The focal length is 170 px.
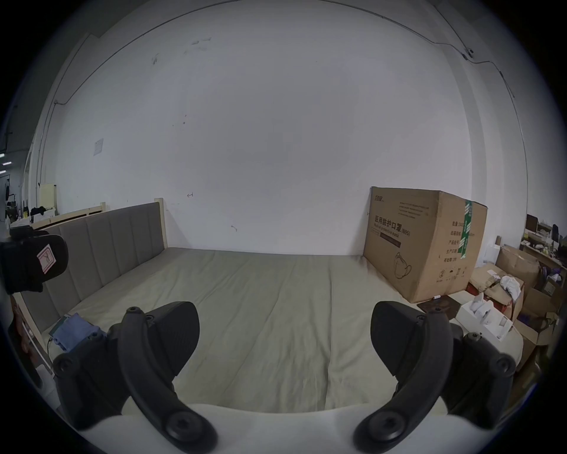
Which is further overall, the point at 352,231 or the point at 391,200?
the point at 352,231

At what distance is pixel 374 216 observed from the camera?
1.01 m

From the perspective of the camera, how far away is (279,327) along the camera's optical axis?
1.598 ft

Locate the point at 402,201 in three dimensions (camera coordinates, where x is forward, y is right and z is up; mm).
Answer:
(710, 609, 133)

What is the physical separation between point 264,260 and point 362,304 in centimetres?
61.7

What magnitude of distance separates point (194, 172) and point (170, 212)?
1.200ft

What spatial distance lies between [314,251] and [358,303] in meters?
0.57

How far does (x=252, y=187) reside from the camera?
105.6 centimetres

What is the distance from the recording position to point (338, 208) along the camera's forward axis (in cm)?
108.6

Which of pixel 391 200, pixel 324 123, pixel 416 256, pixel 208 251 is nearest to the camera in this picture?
pixel 416 256

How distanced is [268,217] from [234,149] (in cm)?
51.1

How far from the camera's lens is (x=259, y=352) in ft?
1.25

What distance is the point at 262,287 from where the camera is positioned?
718 mm

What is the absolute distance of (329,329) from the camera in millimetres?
474

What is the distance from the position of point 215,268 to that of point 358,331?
2.472 feet

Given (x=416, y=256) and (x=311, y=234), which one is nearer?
(x=416, y=256)

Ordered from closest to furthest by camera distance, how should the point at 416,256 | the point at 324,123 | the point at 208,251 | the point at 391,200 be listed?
the point at 416,256 < the point at 391,200 < the point at 324,123 < the point at 208,251

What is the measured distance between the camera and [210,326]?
455mm

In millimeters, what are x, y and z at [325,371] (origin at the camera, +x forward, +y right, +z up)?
(317, 109, -371)

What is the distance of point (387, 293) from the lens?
652 mm

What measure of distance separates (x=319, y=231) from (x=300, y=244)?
15.8cm

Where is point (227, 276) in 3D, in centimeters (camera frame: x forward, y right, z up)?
(79.1, -27.9, -24.7)

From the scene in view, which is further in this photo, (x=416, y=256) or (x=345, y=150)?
(x=345, y=150)
